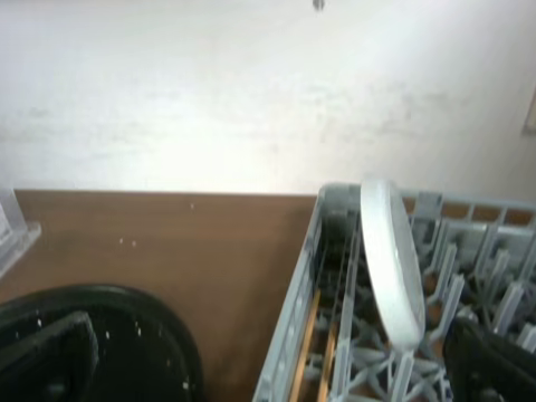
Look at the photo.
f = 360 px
Input: If the end effector travels 20 centimetres straight along where it's pointed, does it stop short of the wooden stick at <316, 297>?
Output: yep
Input: Sideways, where's the wooden stick at <316, 297> compared to the fingertips? [centimetres]
Output: 6.3 centimetres right
